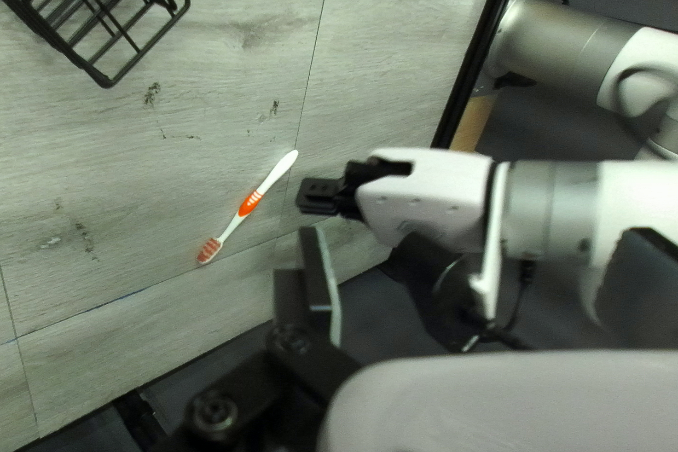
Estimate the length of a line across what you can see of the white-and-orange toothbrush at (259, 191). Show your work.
Real size ≈ 16.1 cm
Endpoints: (198, 262), (295, 150)
Apparent size = √((295 − 198)² + (262 − 150)²) = 148 px
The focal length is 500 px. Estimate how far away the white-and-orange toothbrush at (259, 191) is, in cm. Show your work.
Depth = focal length × real size / apparent size = 500 × 16.1 / 148 = 54.4 cm
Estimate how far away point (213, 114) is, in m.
0.44
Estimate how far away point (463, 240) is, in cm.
38.9
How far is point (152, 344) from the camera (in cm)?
57.0
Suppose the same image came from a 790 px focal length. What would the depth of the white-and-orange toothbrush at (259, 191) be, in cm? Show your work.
Depth = focal length × real size / apparent size = 790 × 16.1 / 148 = 85.9 cm
